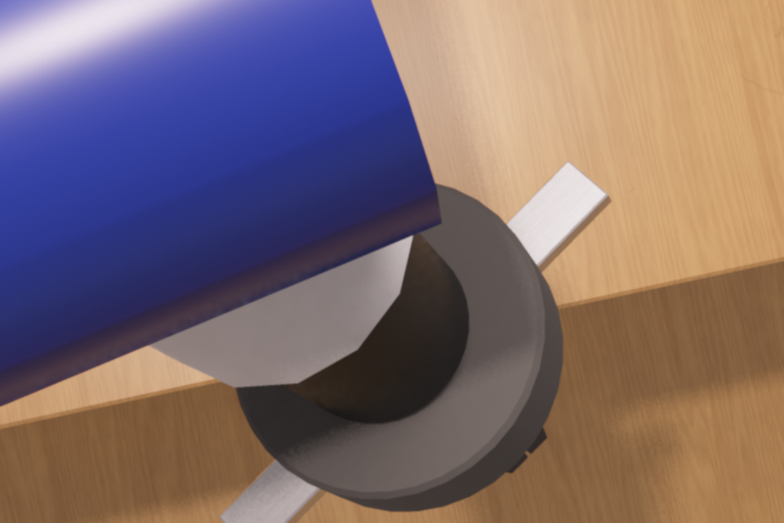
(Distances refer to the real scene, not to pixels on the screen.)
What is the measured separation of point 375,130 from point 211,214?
0.024 metres

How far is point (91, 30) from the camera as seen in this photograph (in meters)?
0.163

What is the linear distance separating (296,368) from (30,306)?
3.08 inches

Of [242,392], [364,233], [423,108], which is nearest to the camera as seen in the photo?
[364,233]

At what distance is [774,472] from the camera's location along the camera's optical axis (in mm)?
1397

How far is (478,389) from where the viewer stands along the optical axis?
0.312m

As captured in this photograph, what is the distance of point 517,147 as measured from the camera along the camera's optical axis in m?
0.641

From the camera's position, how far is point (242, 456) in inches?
54.79

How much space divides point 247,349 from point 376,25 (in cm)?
8.1

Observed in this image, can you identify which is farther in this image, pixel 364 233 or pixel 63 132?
pixel 364 233

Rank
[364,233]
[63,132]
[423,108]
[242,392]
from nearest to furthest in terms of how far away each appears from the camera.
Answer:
[63,132]
[364,233]
[242,392]
[423,108]

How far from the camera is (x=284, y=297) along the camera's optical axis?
0.717 feet

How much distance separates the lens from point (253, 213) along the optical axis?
0.176m

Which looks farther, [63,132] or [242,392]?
[242,392]

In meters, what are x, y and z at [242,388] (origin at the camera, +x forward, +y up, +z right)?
(0.331, -0.031, -0.037)

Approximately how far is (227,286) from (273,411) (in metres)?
0.144

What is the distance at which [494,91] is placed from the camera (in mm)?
642

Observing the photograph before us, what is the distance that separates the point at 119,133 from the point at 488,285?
0.165 metres

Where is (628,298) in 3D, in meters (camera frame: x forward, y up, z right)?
(1.404, -0.039, 0.248)

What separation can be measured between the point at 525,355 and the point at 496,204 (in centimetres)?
33.3

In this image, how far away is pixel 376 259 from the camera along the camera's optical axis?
0.238 meters

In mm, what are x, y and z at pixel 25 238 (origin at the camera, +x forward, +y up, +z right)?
(168, 3, -46)
